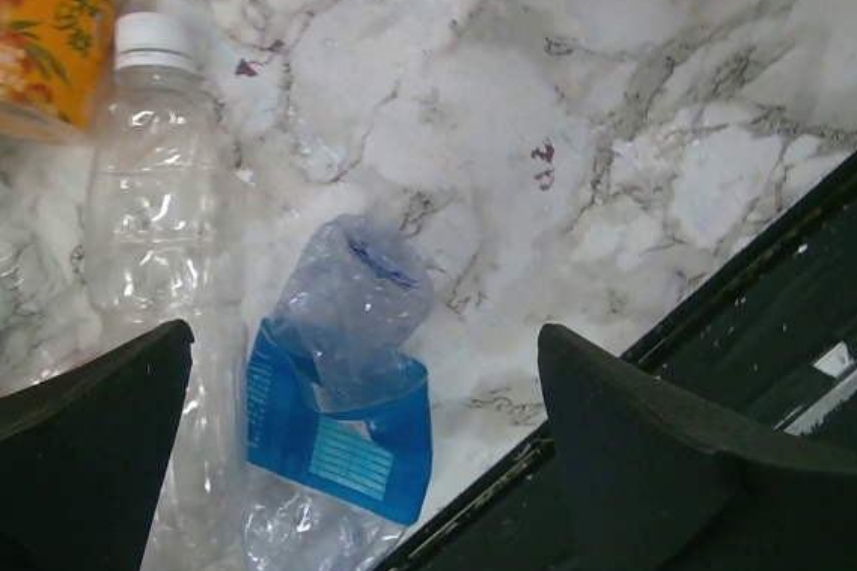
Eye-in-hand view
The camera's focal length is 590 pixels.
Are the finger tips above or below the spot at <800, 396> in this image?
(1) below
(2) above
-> 2
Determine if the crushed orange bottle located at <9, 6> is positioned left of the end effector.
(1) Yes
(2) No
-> 1
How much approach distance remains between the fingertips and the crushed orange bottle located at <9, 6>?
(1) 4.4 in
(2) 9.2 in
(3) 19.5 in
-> 1
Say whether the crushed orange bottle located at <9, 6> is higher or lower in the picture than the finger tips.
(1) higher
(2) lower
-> 1
